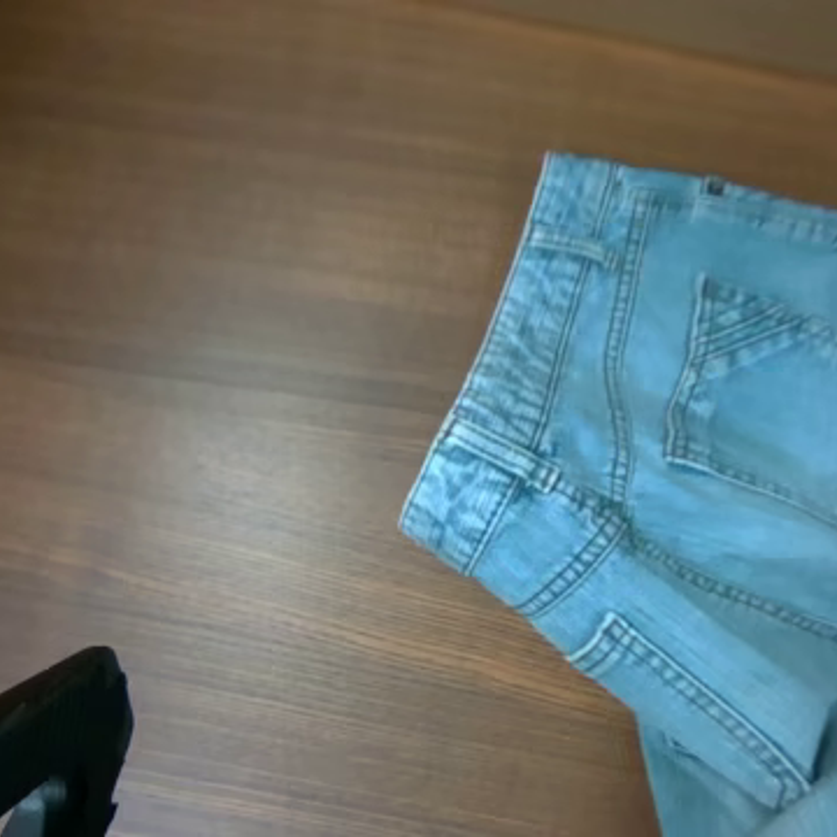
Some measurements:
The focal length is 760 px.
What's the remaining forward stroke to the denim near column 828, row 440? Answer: 28.3 cm.
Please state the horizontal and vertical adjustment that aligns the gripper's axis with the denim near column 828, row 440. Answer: Right by 17.6 cm, down by 11.3 cm.
